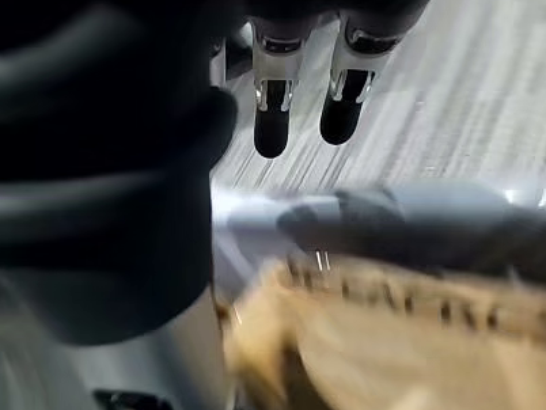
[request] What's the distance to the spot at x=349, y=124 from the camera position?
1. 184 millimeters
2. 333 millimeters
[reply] 1.
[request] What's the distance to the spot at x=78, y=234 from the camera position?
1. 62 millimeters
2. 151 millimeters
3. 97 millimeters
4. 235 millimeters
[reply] 1.
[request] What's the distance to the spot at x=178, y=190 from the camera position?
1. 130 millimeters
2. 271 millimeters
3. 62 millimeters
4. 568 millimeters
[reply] 3.
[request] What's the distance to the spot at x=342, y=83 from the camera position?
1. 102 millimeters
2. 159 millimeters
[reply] 2.
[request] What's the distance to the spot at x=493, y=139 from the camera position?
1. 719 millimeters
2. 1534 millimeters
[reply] 1.
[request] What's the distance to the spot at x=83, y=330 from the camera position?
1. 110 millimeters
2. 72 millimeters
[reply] 2.
